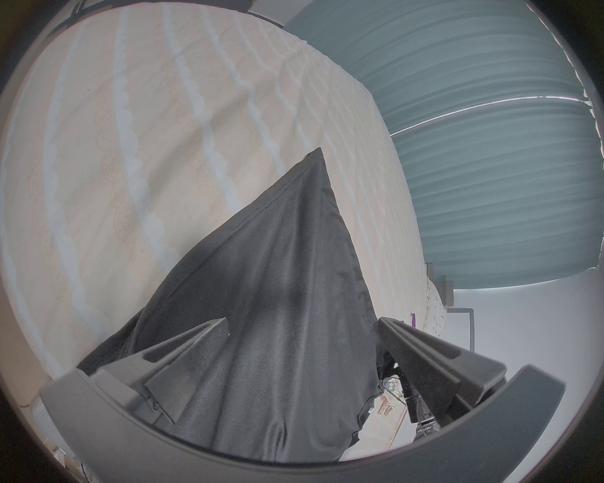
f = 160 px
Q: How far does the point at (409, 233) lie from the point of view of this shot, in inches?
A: Around 28 in
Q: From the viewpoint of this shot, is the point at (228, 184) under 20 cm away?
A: Yep
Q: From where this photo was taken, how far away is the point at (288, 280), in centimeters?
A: Around 17 cm
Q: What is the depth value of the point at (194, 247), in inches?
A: Around 5 in
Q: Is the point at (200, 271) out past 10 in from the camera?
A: Nope
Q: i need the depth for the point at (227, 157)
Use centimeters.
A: Around 14 cm
